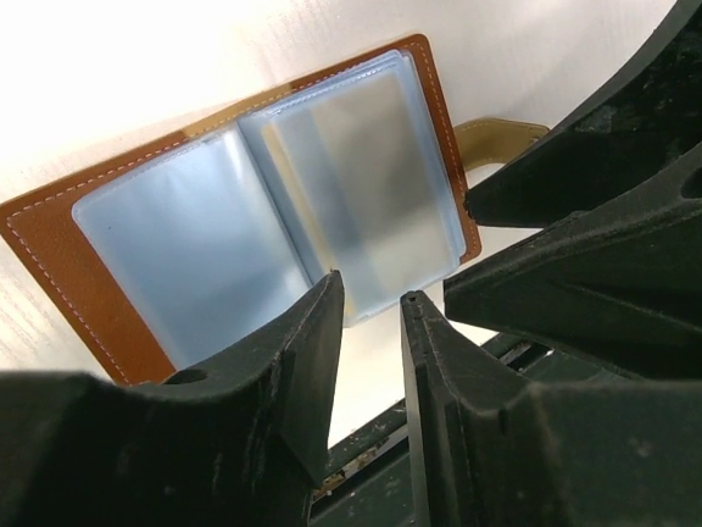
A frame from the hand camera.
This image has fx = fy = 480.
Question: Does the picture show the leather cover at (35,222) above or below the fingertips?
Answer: above

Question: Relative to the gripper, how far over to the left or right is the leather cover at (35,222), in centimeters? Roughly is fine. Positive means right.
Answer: -11

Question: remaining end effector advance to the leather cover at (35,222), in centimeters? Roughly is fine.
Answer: 2

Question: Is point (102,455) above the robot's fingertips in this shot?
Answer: no

